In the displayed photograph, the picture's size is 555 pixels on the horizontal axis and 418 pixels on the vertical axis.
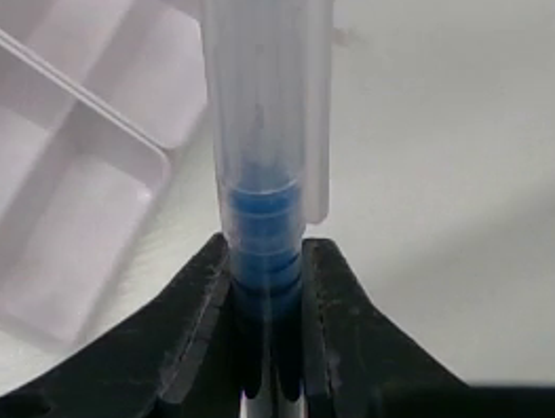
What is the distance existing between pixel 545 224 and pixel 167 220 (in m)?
0.21

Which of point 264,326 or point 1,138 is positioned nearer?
point 264,326

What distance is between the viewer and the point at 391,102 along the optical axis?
1.517 ft

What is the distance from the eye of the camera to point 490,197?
1.526ft

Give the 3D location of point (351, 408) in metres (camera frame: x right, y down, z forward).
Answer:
(0.007, 0.017, 0.074)

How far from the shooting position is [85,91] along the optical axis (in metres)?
0.34

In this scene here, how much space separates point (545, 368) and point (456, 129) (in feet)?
0.46

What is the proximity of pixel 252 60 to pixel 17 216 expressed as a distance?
1.107ft

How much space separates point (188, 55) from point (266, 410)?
333mm

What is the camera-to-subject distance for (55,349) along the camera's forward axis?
0.41 metres

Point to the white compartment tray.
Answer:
(22,176)

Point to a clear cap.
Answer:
[266,64]

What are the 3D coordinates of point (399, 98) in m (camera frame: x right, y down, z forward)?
(0.070, -0.063, 0.464)

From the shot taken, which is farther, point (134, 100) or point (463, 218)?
point (463, 218)

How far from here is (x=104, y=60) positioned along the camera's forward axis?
0.37 m

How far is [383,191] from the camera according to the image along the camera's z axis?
1.485 ft

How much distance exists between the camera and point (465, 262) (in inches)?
17.93

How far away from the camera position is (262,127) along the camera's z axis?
89 millimetres

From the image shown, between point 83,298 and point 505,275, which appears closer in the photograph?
point 83,298
